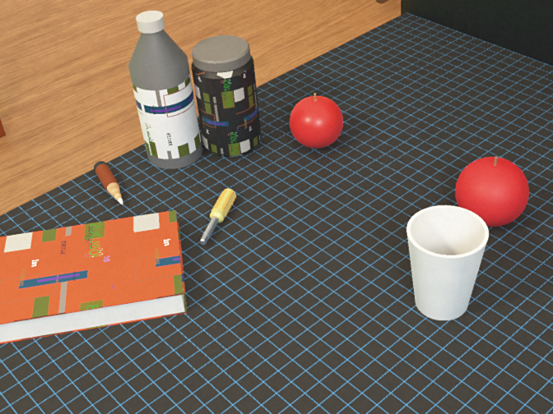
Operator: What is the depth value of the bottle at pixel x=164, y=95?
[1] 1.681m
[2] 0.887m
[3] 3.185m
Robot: [2] 0.887m
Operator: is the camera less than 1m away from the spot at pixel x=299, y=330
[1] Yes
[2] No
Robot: [1] Yes
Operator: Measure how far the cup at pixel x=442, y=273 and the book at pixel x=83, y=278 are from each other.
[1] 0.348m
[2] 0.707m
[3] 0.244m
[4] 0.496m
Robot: [1] 0.348m
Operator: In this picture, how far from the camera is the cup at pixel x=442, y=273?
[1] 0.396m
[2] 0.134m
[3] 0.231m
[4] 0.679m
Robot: [4] 0.679m
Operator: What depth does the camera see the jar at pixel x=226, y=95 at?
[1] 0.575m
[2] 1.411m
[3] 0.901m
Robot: [3] 0.901m
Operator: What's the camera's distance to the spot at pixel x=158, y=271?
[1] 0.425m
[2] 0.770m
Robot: [2] 0.770m
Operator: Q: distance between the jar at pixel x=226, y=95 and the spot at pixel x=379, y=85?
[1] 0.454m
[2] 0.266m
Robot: [2] 0.266m
